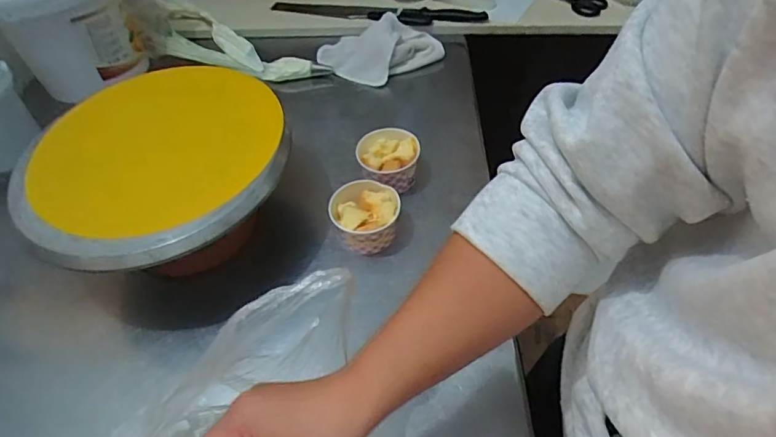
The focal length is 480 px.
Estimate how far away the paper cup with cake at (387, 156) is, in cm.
66.2
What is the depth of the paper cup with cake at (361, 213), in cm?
60.2
